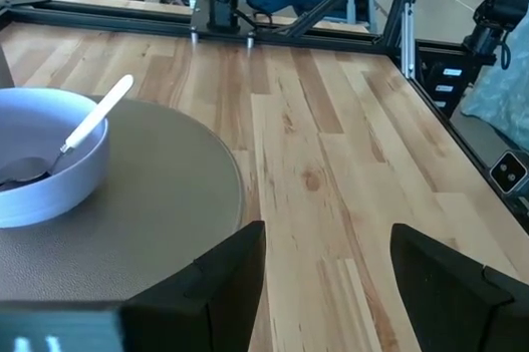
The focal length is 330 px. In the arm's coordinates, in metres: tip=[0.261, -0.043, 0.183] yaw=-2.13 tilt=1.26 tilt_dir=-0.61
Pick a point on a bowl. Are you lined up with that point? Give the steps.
Bowl: pixel (32, 116)
Going straight down, the gripper lands: below the picture
Offset right in the picture ≈ -0.275 m
Offset up in the picture ≈ 0.224 m
Picture right, in the arm's axes = (cos(yaw), sin(yaw)) = (cos(-2.13), sin(-2.13)) = (-0.531, -0.848)
Picture up, in the arm's axes = (-sin(yaw), cos(yaw)) = (0.848, -0.531)
Move = offset right * picture right + offset up * picture up = -0.275 * (-0.531, -0.848) + 0.224 * (0.848, -0.531) = (0.336, 0.114) m
Target = tip + move = (0.261, -0.043) + (0.336, 0.114) = (0.597, 0.071) m
Distance to move = sqrt(0.336^2 + 0.114^2) = 0.355 m
Lined up (within 0.02 m)? 0.355 >= 0.02, so no
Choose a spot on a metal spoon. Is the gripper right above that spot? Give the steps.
Metal spoon: pixel (27, 169)
Going straight down, the gripper lands: below the picture
Offset right in the picture ≈ -0.275 m
Offset up in the picture ≈ 0.192 m
Picture right, in the arm's axes = (cos(yaw), sin(yaw)) = (cos(-2.13), sin(-2.13)) = (-0.531, -0.848)
Picture up, in the arm's axes = (-sin(yaw), cos(yaw)) = (0.848, -0.531)
Move = offset right * picture right + offset up * picture up = -0.275 * (-0.531, -0.848) + 0.192 * (0.848, -0.531) = (0.309, 0.131) m
Target = tip + move = (0.261, -0.043) + (0.309, 0.131) = (0.570, 0.088) m
Distance to move = sqrt(0.309^2 + 0.131^2) = 0.336 m
Lined up (within 0.02 m)? 0.336 >= 0.02, so no
